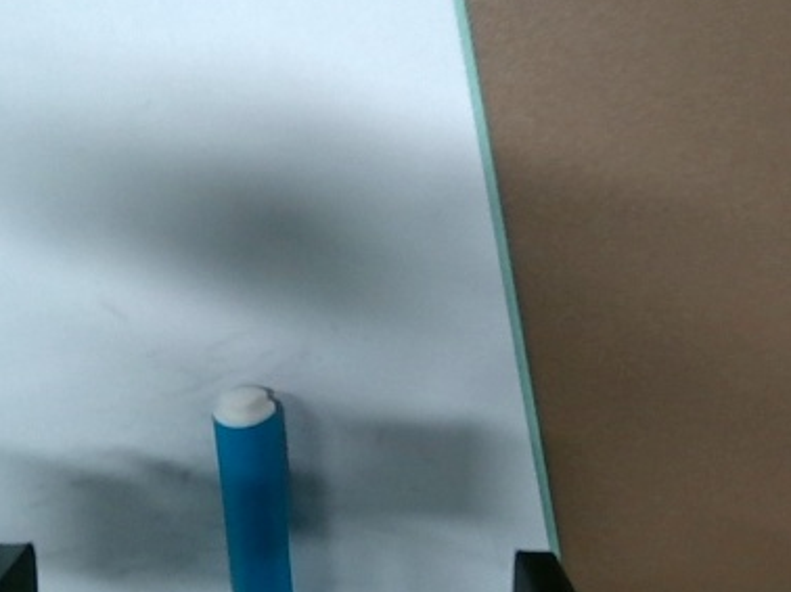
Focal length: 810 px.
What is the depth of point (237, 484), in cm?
19.8
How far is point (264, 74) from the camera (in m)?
0.192
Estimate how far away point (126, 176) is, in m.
0.195
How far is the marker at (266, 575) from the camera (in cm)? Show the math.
Physical span: about 1.6 cm
Edge pixels: (230, 580), (292, 573)
Span in pixels = sqrt((292 - 230)^2 + (580 - 573)^2) = 62 px
Distance = focal length * physical span / span in pixels = 810 * 1.6 / 62 = 20.9 cm
